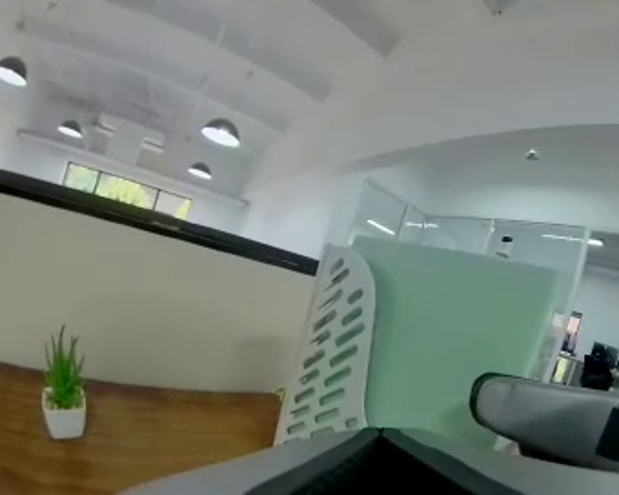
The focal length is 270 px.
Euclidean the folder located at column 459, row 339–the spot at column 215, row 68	4.99 metres.
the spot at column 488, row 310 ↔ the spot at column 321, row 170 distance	3.49 metres.
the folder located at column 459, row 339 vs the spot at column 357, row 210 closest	The folder located at column 459, row 339.
